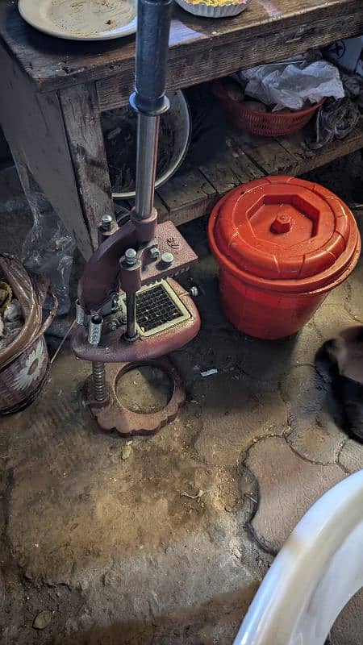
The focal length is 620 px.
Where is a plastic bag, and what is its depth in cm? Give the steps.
Position in the image: (48, 248)
Endpoints: (35, 192), (64, 313)
Apparent size = sqrt((64 - 35)^2 + (313 - 192)^2) = 124 px
Real size: about 39.1 cm
Distance from the camera = focal length * real size / apparent size = 620 * 39.1 / 124 = 195.5 cm
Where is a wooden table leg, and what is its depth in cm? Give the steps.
Position in the image: (87, 152)
Endpoints: (77, 86), (95, 246)
Apparent size = sqrt((95 - 77)^2 + (246 - 86)^2) = 161 px
Real size: about 37.1 cm
Distance from the camera = focal length * real size / apparent size = 620 * 37.1 / 161 = 142.9 cm
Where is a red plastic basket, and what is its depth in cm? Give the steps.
Position in the image: (263, 118)
Endpoints: (214, 93), (306, 124)
Apparent size = sqrt((306 - 214)^2 + (124 - 93)^2) = 97 px
Real size: about 29.4 cm
Distance from the camera = focal length * real size / apparent size = 620 * 29.4 / 97 = 187.9 cm
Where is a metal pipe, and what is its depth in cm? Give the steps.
Position in the image: (146, 164)
Endpoints: (143, 218), (148, 116)
Apparent size = sqrt((148 - 143)^2 + (218 - 116)^2) = 102 px
Real size: about 18.1 cm
Distance from the camera = focal length * real size / apparent size = 620 * 18.1 / 102 = 110.0 cm
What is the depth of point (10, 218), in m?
2.099
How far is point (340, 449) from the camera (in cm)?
173.2
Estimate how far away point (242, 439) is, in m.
1.727
